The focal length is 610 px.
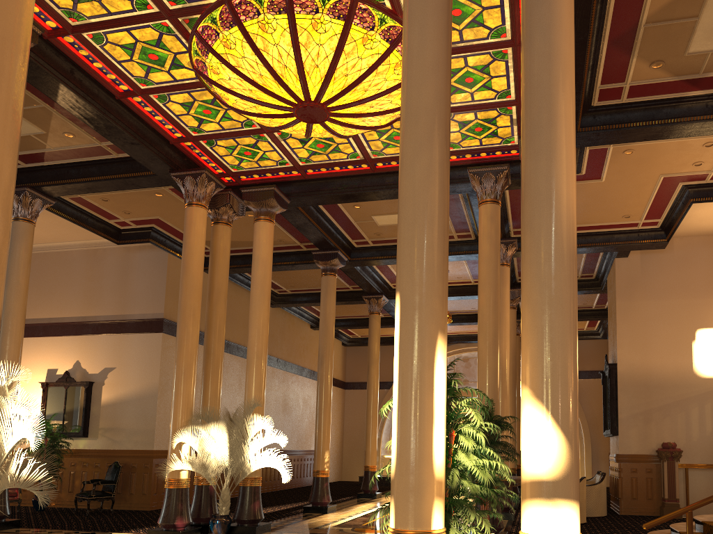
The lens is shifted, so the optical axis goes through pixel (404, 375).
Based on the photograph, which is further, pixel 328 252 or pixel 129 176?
pixel 328 252

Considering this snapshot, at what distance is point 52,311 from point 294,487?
32.5 feet

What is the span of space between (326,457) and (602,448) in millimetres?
14678

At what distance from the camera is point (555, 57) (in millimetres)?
3888

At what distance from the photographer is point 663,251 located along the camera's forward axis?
45.8 feet

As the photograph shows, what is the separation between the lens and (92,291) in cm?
1442

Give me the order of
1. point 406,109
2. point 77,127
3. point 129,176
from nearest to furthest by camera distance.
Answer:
point 406,109 → point 77,127 → point 129,176

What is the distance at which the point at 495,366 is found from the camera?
30.8 ft

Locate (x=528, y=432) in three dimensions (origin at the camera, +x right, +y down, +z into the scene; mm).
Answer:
(763, 350, 3681)

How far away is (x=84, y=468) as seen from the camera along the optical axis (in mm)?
13853

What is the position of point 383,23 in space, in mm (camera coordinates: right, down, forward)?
(-282, -3843, 6611)

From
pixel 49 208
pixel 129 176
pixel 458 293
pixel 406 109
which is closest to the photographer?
pixel 406 109

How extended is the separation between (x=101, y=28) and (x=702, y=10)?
264 inches

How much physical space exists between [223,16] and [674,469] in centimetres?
1174

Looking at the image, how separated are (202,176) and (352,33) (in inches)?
167

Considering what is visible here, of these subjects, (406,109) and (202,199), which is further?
(202,199)

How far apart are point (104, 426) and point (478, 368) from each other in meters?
9.22

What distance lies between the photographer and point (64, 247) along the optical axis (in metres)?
14.7

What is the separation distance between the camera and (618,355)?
45.6 ft

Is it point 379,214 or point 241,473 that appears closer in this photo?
point 241,473

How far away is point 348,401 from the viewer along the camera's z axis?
26.9 metres

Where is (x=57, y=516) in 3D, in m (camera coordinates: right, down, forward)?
(-6.86, 2.83, 12.04)

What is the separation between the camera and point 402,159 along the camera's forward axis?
4.08m
